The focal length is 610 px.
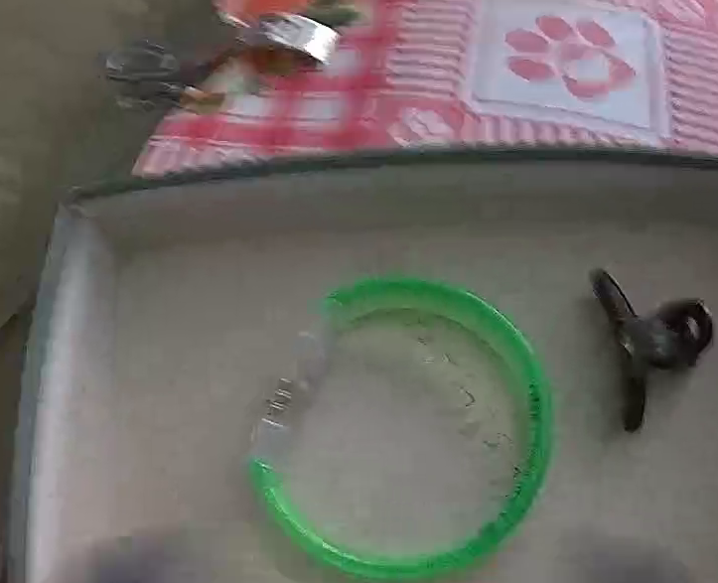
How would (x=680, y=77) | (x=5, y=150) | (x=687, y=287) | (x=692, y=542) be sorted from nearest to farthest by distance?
(x=692, y=542) → (x=687, y=287) → (x=680, y=77) → (x=5, y=150)

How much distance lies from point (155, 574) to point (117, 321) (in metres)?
0.08

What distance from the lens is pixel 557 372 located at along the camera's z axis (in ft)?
0.52

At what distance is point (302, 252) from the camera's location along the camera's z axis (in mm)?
179

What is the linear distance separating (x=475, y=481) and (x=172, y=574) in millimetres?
86

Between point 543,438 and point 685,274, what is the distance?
0.07 metres

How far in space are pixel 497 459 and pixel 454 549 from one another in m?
0.03

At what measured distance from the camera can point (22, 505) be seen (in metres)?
0.13

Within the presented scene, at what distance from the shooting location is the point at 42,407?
0.15 metres

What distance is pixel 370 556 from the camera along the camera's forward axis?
14.5 cm

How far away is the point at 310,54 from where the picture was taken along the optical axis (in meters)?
0.23

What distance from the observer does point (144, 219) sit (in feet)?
0.57

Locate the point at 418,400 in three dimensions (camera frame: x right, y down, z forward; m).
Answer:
(0.016, 0.029, 0.160)

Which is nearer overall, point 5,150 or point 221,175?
point 221,175

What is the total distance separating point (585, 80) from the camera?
20.6 centimetres

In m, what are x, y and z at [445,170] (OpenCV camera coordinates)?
(0.023, -0.033, 0.161)

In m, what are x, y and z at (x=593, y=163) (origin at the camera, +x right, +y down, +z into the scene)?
(0.062, -0.036, 0.155)

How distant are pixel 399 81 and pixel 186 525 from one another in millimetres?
166

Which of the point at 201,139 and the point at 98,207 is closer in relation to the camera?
the point at 98,207

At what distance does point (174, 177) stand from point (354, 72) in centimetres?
9.0

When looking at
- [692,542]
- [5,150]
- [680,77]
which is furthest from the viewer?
[5,150]

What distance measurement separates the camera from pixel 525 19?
0.22 metres

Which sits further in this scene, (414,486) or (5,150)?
(5,150)
